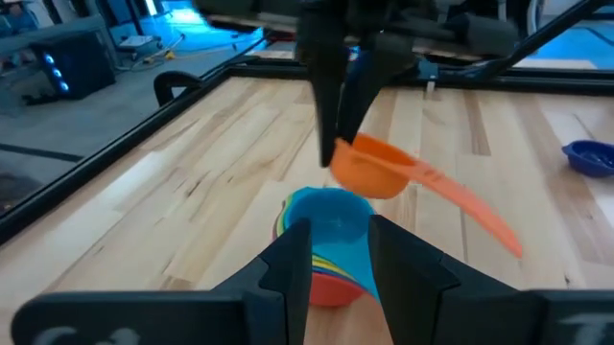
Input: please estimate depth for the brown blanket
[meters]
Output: This photo doesn't show any brown blanket.
Input: Distance from pixel (x=93, y=92) to pixel (x=88, y=137)? [meters]
Output: 1.105 meters
Input: At which pixel can you see a dark blue cup, and how far away, in meters?
Output: (x=590, y=152), 0.364 meters
Input: Depth reading at pixel (x=439, y=246)? [meters]
Output: 0.288 meters
